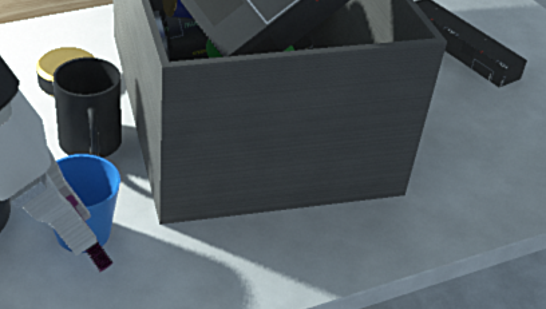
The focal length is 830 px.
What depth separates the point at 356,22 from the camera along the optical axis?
3.562ft

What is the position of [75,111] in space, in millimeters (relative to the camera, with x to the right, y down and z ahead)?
(-235, -51, 965)

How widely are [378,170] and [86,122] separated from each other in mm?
349

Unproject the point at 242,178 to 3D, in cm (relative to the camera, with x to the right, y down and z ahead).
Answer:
(-3.4, 2.7, 93.3)

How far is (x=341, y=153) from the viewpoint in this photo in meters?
0.95

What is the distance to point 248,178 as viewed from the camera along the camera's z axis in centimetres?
93.5

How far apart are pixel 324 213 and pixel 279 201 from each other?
0.186ft

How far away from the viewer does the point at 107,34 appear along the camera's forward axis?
1.24 m

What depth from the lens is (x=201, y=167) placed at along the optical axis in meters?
0.91

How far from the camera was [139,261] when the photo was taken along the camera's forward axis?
0.90m

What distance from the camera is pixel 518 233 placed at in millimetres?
997

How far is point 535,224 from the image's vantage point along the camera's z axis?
1.01 metres
